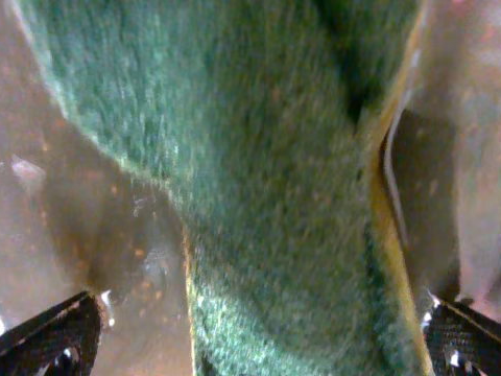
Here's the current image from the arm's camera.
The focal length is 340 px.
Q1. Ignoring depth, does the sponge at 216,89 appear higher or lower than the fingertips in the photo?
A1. Higher

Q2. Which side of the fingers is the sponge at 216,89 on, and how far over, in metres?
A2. Left: 0.009 m

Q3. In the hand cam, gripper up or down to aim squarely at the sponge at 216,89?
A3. Up

